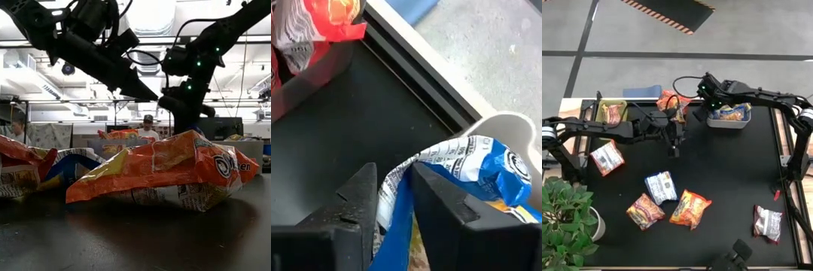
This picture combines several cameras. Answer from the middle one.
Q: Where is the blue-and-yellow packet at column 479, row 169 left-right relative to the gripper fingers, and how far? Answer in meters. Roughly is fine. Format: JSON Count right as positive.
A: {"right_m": 0.03}
